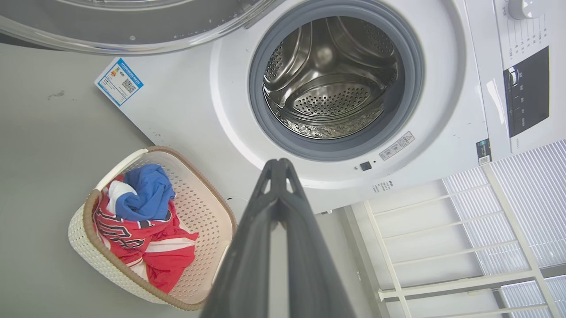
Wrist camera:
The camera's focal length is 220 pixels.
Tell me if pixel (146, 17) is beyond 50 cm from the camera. no
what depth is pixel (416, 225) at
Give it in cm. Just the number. 171.1
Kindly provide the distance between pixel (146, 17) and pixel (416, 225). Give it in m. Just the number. 2.063
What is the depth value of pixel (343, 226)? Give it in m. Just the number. 1.760
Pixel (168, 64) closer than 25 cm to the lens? no
